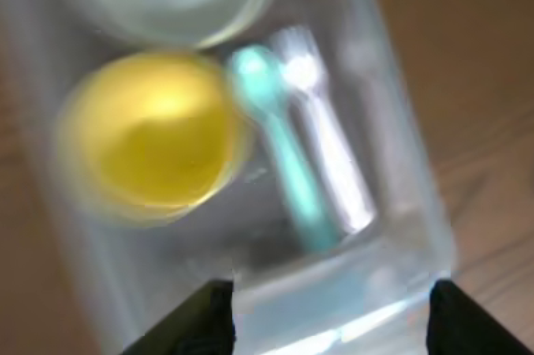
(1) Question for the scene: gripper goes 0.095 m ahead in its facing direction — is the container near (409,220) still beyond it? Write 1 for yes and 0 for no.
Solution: 1
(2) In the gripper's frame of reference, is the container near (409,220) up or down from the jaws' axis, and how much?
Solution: down by 0.135 m
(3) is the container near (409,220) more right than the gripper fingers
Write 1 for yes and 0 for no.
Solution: 1
